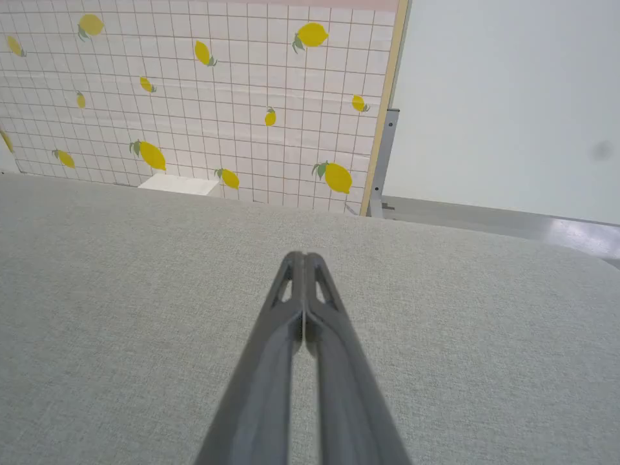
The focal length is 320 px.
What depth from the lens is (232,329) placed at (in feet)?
0.859

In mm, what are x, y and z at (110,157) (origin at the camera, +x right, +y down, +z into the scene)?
(-662, -250, 1010)

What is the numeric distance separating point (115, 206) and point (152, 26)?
2.073 feet

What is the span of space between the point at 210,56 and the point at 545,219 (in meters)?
1.178

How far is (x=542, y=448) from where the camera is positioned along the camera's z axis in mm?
202

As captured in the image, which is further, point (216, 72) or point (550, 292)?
point (216, 72)

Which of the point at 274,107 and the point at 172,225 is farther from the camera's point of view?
the point at 274,107

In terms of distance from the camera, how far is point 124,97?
2.922 feet

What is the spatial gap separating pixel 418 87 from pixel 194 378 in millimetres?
975

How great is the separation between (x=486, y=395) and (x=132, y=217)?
16.16 inches

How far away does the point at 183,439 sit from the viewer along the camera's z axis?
0.191 metres

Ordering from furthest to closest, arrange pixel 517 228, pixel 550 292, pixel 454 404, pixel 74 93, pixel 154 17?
pixel 517 228 → pixel 74 93 → pixel 154 17 → pixel 550 292 → pixel 454 404

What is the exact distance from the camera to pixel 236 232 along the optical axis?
0.383 metres

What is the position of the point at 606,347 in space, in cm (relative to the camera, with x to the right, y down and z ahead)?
(25.7, 10.0, 28.0)

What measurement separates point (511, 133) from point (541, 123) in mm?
79

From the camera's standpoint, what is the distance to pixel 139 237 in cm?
35.6

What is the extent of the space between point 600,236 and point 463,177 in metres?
0.536

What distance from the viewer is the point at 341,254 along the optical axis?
364 millimetres

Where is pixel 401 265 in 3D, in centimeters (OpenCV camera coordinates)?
(10.0, 3.6, 35.5)

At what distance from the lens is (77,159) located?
3.381 ft

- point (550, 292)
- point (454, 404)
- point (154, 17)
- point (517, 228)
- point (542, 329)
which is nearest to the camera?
point (454, 404)

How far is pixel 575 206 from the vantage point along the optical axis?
1.071 m

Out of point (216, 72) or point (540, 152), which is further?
point (540, 152)
